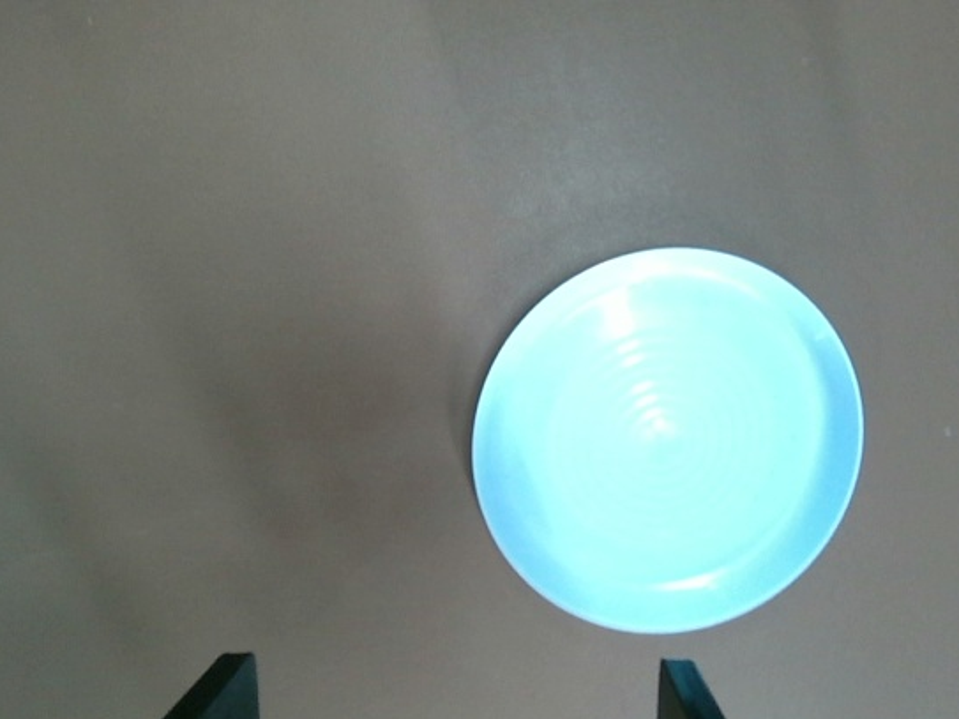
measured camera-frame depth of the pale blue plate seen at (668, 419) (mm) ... 332
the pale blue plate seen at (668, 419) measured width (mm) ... 187
